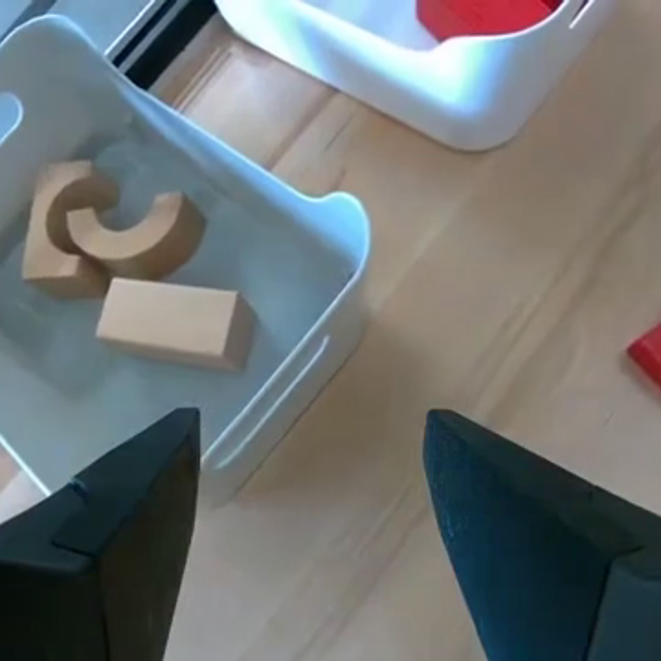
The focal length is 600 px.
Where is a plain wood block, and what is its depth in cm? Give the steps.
Location: (173, 322)
Edge pixels: (102, 312), (252, 333)
Apparent size = sqrt((252 - 102)^2 + (333 - 312)^2) = 151 px
Physical size: about 6.8 cm
Distance = focal length * physical size / apparent size = 600 * 6.8 / 151 = 27.0 cm
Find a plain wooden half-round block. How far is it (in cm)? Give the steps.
Location: (144, 250)
Edge pixels: (81, 251), (204, 228)
Apparent size = sqrt((204 - 81)^2 + (251 - 228)^2) = 125 px
Physical size: about 5.9 cm
Distance = focal length * physical size / apparent size = 600 * 5.9 / 125 = 28.3 cm
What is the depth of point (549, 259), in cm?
25.5
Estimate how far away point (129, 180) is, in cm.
31.7
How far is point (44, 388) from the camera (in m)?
0.291
